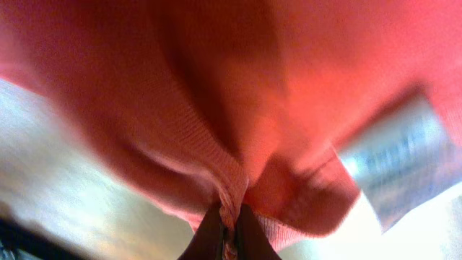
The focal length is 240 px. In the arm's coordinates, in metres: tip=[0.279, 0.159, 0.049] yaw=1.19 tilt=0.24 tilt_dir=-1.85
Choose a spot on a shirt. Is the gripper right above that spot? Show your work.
Shirt: at (216, 86)
Going straight down, the gripper lands at: (248, 154)
Offset right in the picture ≈ -0.018 m
Offset up in the picture ≈ 0.040 m
Picture right, in the arm's axes = (cos(yaw), sin(yaw)) = (cos(1.19), sin(1.19)) = (0.372, 0.928)
Picture up, in the arm's axes = (-sin(yaw), cos(yaw)) = (-0.928, 0.372)
Move = offset right × picture right + offset up × picture up = -0.018 × (0.372, 0.928) + 0.040 × (-0.928, 0.372) = (-0.044, -0.002) m
Goal = tip + move = (0.279, 0.159) + (-0.044, -0.002) = (0.235, 0.157) m
Length of the move = √((-0.044)² + (-0.002)²) = 0.044 m
Lined up (within 0.02 m)? 0.044 ≥ 0.02, so no
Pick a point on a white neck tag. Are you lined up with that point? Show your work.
White neck tag: at (397, 166)
Going straight down, the gripper lands at: (248, 154)
Offset right in the picture ≈ 0.078 m
Offset up in the picture ≈ 0.003 m
Picture right, in the arm's axes = (cos(yaw), sin(yaw)) = (cos(1.19), sin(1.19)) = (0.372, 0.928)
Picture up, in the arm's axes = (-sin(yaw), cos(yaw)) = (-0.928, 0.372)
Move = offset right × picture right + offset up × picture up = 0.078 × (0.372, 0.928) + 0.003 × (-0.928, 0.372) = (0.026, 0.074) m
Goal = tip + move = (0.279, 0.159) + (0.026, 0.074) = (0.305, 0.233) m
Length of the move = √(0.026² + 0.074²) = 0.078 m
Lined up (within 0.02 m)? 0.078 ≥ 0.02, so no
